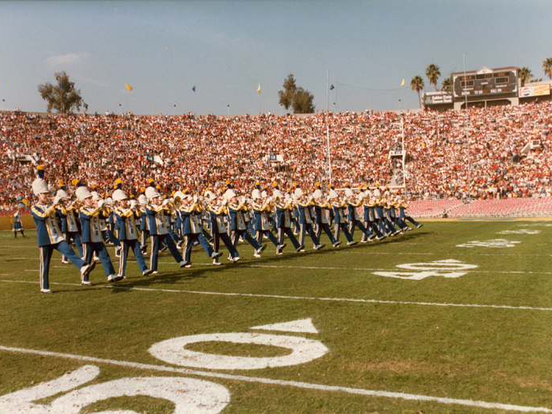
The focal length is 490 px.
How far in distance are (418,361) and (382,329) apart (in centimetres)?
107

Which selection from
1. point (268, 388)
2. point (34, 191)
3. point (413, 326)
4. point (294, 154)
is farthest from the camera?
point (294, 154)

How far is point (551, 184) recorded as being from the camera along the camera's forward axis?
121 ft

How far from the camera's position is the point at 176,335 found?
217 inches

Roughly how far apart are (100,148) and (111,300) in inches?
1624

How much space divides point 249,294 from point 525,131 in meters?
43.8

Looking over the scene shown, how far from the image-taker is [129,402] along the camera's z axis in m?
3.70

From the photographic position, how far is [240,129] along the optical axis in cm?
5210

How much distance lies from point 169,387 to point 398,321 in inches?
118

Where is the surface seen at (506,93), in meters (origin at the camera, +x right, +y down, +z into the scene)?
(26.24, -12.86, 56.34)

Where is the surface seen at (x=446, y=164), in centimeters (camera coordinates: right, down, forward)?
(1479, -372, 4293)

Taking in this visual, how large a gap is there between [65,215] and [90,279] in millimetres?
2070

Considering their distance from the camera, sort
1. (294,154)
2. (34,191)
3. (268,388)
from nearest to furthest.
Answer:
(268,388), (34,191), (294,154)

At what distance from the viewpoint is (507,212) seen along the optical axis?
31086 millimetres

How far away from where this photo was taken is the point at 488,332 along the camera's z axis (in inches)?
212

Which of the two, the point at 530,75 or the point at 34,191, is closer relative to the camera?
the point at 34,191

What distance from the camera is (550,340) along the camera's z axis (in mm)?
5018

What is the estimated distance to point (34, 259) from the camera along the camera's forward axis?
551 inches

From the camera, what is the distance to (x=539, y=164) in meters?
40.1

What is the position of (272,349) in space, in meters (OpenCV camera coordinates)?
(-0.03, 1.43, 4.90)

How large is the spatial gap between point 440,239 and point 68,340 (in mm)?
14239

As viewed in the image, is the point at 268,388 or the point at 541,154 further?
the point at 541,154

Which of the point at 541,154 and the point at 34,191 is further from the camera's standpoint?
the point at 541,154
